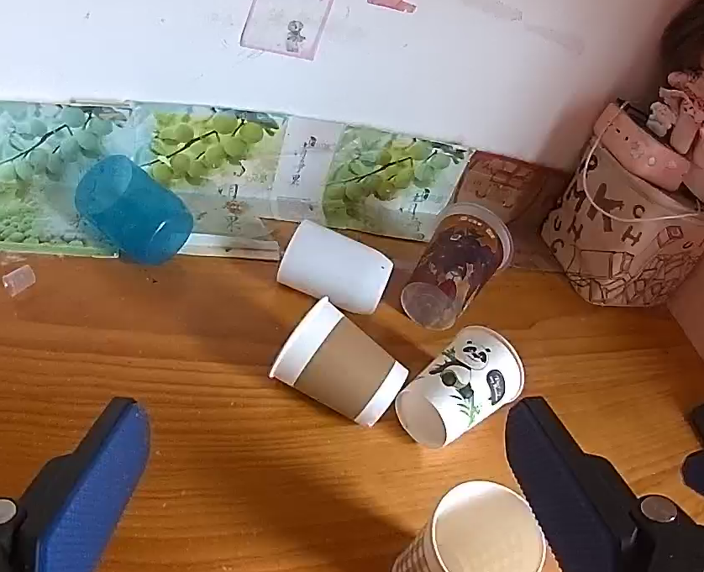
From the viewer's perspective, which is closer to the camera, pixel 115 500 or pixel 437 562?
pixel 115 500

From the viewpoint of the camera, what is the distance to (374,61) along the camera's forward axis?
1.525 ft

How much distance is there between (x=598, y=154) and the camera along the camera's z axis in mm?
557

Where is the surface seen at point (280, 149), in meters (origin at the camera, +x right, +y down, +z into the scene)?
(-0.072, -0.139, 0.510)

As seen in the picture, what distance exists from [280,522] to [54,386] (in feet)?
0.598

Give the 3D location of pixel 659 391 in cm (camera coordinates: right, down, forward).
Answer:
(35.5, 12.4, 51.0)

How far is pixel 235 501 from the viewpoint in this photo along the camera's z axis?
30.5 centimetres

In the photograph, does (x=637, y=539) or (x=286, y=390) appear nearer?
(x=637, y=539)

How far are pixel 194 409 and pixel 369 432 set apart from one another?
5.06 inches

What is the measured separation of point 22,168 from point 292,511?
0.420 meters

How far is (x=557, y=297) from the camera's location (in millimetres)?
578

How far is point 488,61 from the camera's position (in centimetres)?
48.8

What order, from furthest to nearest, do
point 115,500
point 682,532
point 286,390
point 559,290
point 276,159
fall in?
point 559,290 → point 276,159 → point 286,390 → point 115,500 → point 682,532

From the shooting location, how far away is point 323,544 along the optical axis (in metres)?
0.300

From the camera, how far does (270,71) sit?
44.8cm

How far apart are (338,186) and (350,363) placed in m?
0.267

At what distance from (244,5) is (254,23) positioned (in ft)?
0.066

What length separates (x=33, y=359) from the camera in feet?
1.060

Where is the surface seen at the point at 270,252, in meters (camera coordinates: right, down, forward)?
(-0.078, -0.032, 0.487)

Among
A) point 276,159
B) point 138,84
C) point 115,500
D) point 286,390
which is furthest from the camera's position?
point 276,159

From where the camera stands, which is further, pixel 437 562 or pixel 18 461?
pixel 18 461

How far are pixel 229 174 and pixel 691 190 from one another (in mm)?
553

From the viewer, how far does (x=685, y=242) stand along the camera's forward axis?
54.4 cm
